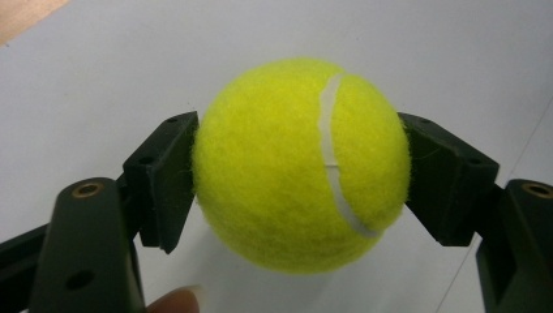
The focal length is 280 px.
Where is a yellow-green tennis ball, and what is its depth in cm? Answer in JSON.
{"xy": [301, 166], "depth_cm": 7.5}
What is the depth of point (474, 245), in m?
0.169
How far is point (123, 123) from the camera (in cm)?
16.7
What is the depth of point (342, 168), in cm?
7.5
